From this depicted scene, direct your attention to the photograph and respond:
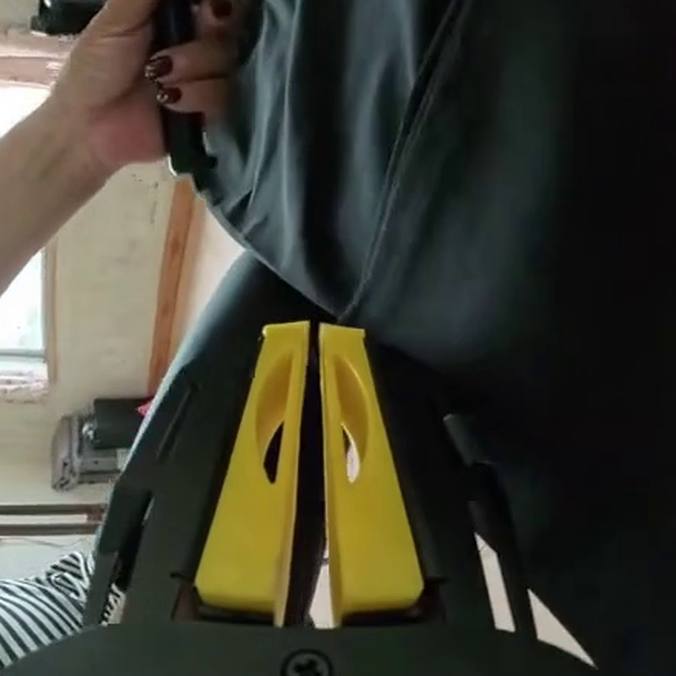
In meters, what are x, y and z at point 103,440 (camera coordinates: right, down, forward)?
(-2.292, 1.003, 3.796)

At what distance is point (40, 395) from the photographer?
144.99 inches

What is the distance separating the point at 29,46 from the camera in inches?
87.11

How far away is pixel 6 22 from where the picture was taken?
2.029 metres

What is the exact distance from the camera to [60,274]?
132.41 inches

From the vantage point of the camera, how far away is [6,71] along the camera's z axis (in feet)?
7.315

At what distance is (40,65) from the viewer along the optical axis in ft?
7.645

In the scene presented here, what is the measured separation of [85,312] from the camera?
3.627 meters

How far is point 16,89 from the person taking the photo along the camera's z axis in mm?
2416

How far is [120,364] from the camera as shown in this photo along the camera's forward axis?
3.995 m
